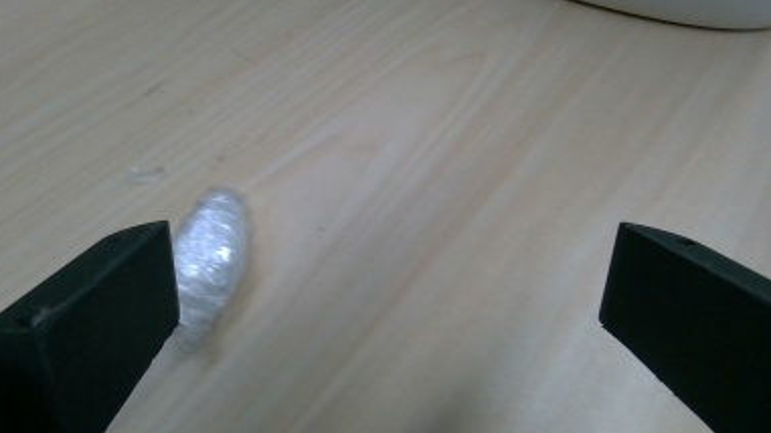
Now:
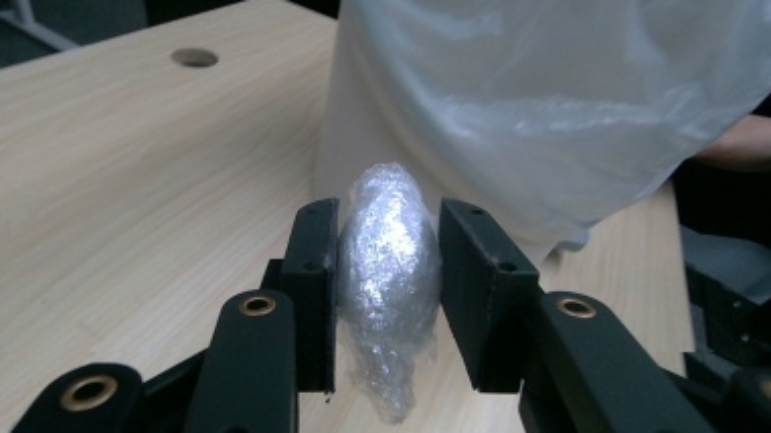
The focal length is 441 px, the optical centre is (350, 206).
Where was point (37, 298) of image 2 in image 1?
[194, 30]
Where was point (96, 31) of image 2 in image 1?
out of view
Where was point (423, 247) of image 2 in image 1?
moved
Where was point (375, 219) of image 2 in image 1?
moved
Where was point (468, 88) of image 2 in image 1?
out of view
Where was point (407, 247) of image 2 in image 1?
moved
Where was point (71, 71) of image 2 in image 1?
out of view
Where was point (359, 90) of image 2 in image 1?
out of view
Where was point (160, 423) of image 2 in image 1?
on the gripper
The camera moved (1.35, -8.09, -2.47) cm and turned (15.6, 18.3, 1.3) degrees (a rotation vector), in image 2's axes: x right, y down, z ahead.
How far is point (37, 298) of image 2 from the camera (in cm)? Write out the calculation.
Match in image 1: (194, 30)
Lens distortion: small
Corrected for the turn = (194, 30) rotated by (-15.6, -18.3, -1.3) degrees = (25, 146)
Disparity in y = 146 - 298 = -152 px
Pixels from centre = 146 - 206 = -60 px
Depth = (focal length * move down - pixels from centre * move ahead) / disparity = (441 * (-8.09) - (-60) * (-2.47)) / (-152) = (-3567.69 - 148.2) / (-152) = -3715.89 / (-152) = 24.4 cm
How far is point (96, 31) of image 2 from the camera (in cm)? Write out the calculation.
Match in image 1: out of view, so can't triangulate
Depth by eye ≈ 185.1 cm
